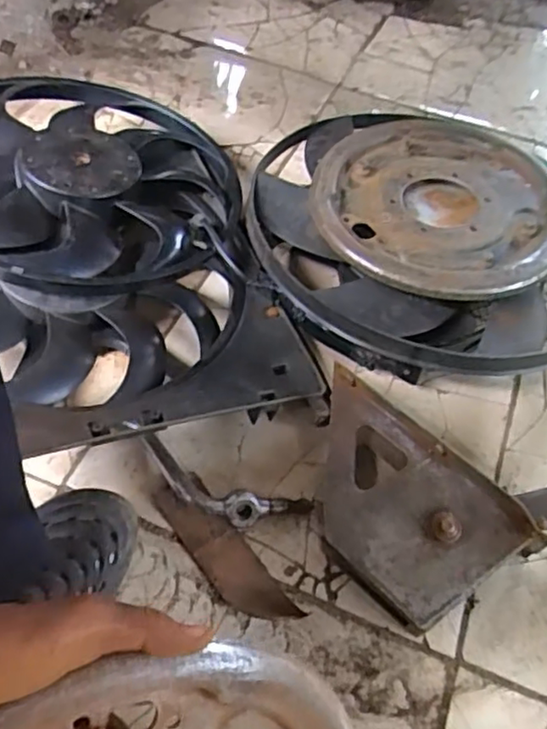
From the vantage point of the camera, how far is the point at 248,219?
707 mm

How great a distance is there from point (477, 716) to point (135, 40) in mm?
1037

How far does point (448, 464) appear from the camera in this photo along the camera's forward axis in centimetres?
57.0

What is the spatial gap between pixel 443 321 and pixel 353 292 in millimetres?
99

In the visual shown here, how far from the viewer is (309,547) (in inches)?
23.92

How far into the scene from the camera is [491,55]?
100.1 cm

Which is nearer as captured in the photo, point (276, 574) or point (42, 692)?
point (42, 692)

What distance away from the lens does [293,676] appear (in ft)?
1.214

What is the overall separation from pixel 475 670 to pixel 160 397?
36.7 centimetres

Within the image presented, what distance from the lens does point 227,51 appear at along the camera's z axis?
1.005 metres

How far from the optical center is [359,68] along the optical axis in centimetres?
98.1

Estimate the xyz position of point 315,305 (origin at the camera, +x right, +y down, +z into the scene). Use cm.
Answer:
(4.3, -6.0, 64.5)

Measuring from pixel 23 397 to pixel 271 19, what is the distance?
31.45 inches

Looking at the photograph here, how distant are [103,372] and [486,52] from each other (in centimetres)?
79.7

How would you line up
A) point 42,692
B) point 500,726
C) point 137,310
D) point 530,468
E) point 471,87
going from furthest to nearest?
1. point 471,87
2. point 137,310
3. point 530,468
4. point 500,726
5. point 42,692

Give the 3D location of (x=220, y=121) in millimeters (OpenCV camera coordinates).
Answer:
(-77, -356, 923)

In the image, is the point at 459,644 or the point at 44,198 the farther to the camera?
the point at 44,198

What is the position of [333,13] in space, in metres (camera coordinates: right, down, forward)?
(0.101, -0.593, 1.046)

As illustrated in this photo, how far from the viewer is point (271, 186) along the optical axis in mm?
744

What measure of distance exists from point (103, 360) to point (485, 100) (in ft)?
2.267

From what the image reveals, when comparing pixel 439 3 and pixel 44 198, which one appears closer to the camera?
pixel 44 198

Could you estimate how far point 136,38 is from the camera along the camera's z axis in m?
1.030

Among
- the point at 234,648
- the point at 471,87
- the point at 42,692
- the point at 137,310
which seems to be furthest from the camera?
the point at 471,87
